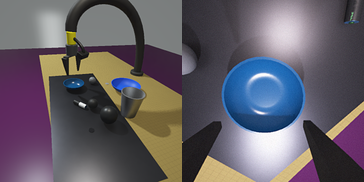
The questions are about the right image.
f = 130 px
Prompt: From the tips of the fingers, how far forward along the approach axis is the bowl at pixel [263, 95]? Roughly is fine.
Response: 3 in

